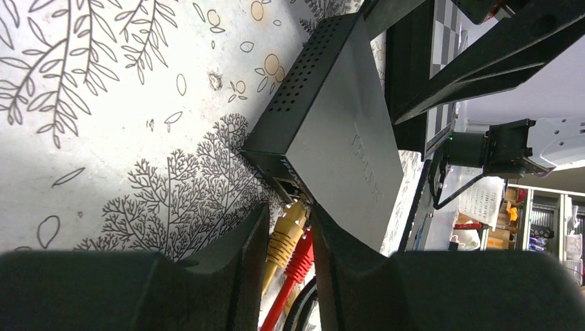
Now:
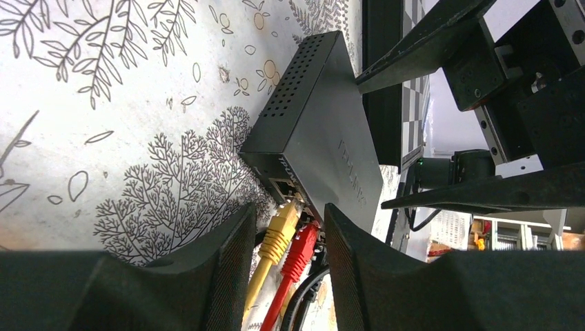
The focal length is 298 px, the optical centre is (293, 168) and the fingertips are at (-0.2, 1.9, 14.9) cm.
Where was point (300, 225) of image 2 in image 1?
[308, 224]
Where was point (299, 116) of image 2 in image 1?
[306, 112]
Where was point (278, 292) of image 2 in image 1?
[280, 294]
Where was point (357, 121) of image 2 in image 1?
[375, 111]
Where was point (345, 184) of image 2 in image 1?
[358, 181]
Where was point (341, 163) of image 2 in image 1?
[355, 159]
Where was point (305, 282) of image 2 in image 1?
[311, 282]
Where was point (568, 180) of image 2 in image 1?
out of view
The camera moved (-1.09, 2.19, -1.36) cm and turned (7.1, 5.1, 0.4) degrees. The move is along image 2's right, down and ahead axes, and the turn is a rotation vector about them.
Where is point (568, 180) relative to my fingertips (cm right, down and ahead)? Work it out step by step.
Match in image 1: out of view, so can't triangulate
Depth ~ 13.2 cm
Right of the camera = (x - centre x) * depth / focal length = (568 - 293) * 13.2 / 298 = 12.2 cm
Down from the camera = (y - centre y) * depth / focal length = (180 - 168) * 13.2 / 298 = 0.5 cm
From the fingertips = (right, down, depth) - fingertips = (12.2, 0.5, 13.2) - (-0.2, 1.9, 14.9) = (12.4, -1.4, -1.7) cm
Would the fingertips close on that exact spot? no
